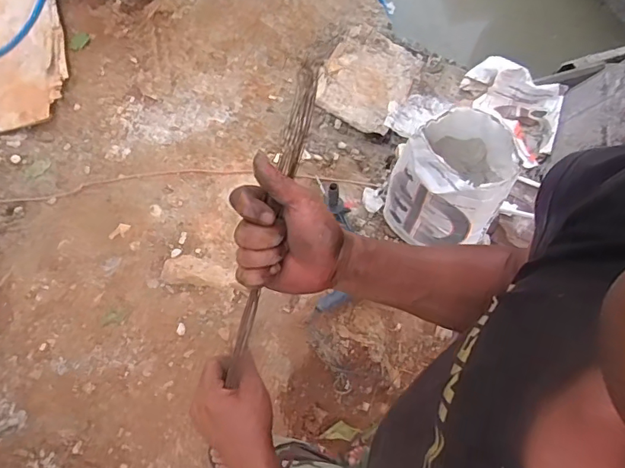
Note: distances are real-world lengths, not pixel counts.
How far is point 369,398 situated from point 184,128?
3.829 ft

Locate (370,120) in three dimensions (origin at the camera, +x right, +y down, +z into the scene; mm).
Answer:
(221, -433, 1797)

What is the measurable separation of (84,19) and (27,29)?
0.754ft

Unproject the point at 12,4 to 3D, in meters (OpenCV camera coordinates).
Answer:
(-1.279, -0.978, 2.005)

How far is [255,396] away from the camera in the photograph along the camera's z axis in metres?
0.493

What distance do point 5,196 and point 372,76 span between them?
1423 millimetres

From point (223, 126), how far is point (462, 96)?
984 mm

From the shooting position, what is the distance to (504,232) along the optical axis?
1.654 meters

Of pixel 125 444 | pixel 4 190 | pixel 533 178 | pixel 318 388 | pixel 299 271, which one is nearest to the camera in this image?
pixel 299 271

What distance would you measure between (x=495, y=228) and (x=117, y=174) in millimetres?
1358

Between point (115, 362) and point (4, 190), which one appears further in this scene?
point (4, 190)

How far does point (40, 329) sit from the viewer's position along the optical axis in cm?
144.5

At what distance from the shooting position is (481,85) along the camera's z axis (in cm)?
192.5

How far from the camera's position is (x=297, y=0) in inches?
77.61

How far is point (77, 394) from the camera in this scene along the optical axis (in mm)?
1331

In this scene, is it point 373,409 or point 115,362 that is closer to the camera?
point 115,362

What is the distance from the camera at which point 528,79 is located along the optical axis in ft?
6.208

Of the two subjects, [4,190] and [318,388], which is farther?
[4,190]

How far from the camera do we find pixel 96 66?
1875 mm

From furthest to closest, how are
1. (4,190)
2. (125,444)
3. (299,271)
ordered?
1. (4,190)
2. (125,444)
3. (299,271)

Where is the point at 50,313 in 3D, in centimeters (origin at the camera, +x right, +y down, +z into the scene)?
(-81.6, 24.8, 146.4)

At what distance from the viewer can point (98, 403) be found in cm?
131.1

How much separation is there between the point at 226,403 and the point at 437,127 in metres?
1.127
